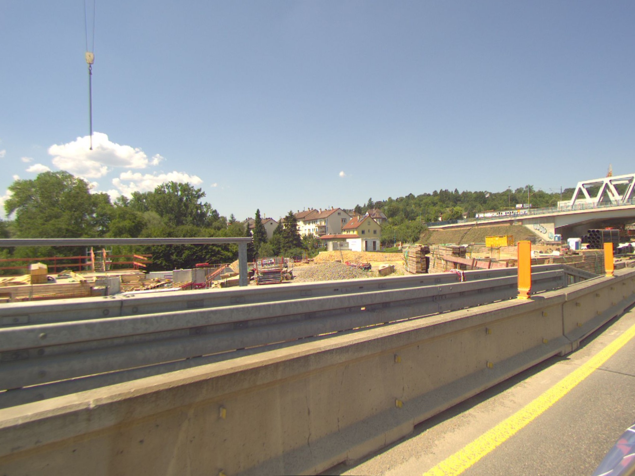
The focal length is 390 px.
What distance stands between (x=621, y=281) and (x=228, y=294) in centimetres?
1971

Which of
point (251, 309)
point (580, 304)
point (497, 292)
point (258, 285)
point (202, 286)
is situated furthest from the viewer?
point (202, 286)

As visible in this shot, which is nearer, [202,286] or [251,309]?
[251,309]

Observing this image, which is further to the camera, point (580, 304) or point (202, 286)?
point (202, 286)

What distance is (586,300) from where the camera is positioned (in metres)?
6.36

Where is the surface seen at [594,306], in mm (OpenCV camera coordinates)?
(4719, 1124, 6661)

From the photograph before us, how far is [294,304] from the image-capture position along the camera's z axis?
948 inches

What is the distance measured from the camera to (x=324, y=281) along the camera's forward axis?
26221 mm

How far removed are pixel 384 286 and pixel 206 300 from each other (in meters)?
10.8

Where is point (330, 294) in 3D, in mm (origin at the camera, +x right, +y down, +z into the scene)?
(791, 3399, 24787)

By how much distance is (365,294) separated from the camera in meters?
24.4

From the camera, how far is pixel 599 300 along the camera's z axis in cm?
701

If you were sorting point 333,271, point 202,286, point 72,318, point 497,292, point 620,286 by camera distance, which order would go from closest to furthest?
point 497,292, point 620,286, point 72,318, point 333,271, point 202,286

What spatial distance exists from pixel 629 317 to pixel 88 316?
1774cm

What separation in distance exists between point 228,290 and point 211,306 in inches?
67.2

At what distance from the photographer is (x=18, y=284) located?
68.6 ft

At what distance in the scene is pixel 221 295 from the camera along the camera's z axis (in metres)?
24.0

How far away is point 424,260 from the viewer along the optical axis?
2392 centimetres

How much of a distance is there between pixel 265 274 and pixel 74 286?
34.9 ft

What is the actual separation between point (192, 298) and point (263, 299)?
655 centimetres

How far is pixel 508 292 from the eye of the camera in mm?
5604

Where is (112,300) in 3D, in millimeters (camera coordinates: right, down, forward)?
(-8794, 2598, 17113)

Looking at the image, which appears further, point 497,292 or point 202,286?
point 202,286
